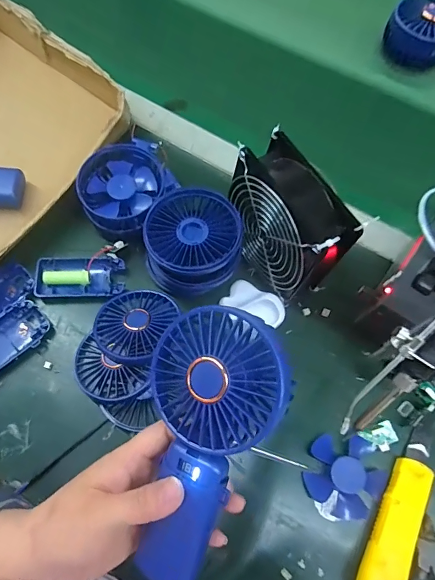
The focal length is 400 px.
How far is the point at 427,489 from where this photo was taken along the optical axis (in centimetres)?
35.7

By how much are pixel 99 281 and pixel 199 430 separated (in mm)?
241

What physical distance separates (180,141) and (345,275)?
24.9cm

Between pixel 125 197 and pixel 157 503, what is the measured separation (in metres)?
0.296

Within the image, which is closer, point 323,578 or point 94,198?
point 323,578

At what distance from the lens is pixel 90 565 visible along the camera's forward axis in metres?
0.228

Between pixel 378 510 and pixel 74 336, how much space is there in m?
0.324

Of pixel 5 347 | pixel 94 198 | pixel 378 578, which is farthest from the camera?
pixel 94 198

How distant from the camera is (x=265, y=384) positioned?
0.729ft

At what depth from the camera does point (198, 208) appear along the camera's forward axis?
386 mm

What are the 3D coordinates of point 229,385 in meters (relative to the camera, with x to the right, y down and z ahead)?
(0.006, 0.056, 0.228)

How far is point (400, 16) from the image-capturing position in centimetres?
55.4

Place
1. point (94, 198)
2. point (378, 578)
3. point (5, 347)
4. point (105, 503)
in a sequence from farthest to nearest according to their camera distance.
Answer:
1. point (94, 198)
2. point (5, 347)
3. point (378, 578)
4. point (105, 503)

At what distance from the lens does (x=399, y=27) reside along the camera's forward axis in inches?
21.89

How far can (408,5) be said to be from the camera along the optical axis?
55.0 centimetres

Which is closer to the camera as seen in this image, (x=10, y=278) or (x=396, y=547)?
(x=396, y=547)

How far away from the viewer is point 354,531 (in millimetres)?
356

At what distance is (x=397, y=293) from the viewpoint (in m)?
0.383

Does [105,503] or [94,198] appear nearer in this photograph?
[105,503]

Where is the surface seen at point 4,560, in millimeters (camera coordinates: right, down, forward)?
(-140, 179, 234)

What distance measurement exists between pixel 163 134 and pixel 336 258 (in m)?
0.268

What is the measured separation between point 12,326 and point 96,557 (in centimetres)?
24.4

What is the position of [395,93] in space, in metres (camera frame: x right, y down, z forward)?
(0.224, -0.250, 0.577)
